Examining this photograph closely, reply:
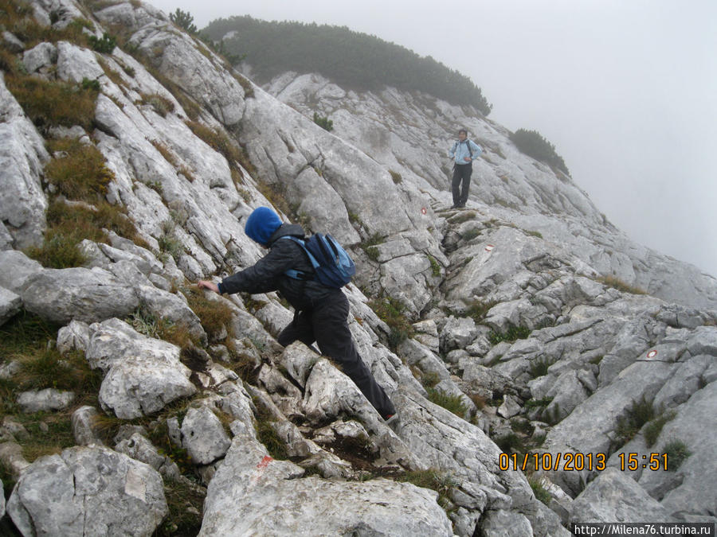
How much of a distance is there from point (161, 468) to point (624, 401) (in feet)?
37.3

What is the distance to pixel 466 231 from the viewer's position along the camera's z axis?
20.6 meters

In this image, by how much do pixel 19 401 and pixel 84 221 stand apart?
372 cm

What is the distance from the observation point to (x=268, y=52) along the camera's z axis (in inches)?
1624

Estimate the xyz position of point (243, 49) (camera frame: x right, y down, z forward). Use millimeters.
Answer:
(-11478, -21844, 42125)

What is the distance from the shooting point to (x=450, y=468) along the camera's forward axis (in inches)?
269

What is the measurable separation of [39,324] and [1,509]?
278 centimetres

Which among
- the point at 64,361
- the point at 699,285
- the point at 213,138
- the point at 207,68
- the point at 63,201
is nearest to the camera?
the point at 64,361

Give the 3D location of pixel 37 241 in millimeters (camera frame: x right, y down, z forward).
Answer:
(-5028, -425, 6625)

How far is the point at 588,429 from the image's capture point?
10.9m

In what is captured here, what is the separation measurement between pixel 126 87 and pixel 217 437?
13033mm

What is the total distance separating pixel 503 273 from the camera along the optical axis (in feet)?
58.4

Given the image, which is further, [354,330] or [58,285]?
[354,330]

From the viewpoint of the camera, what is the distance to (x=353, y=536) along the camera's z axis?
3600 mm

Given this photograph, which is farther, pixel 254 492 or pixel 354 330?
pixel 354 330

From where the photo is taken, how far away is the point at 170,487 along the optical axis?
4.16 metres

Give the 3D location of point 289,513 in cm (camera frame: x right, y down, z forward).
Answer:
(-62, 220, 378)

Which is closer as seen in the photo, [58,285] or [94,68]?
[58,285]

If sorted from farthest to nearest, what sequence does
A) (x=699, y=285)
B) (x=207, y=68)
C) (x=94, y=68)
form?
(x=699, y=285)
(x=207, y=68)
(x=94, y=68)

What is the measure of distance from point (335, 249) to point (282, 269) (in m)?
0.88

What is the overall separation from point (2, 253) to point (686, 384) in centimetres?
1444

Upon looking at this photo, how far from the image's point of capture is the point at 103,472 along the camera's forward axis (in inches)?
149

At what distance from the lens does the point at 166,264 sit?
311 inches
